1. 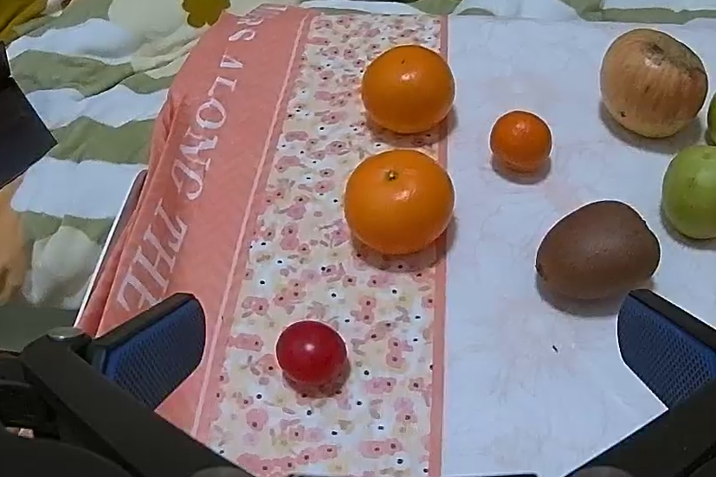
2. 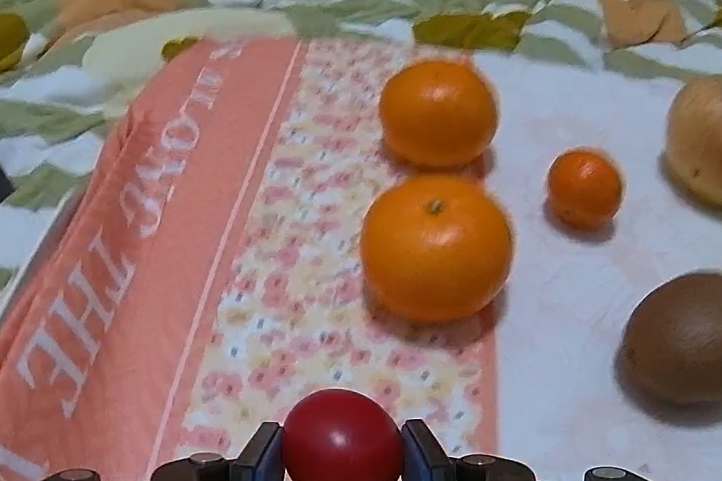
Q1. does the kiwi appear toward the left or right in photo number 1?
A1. right

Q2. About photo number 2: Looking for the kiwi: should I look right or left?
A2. right

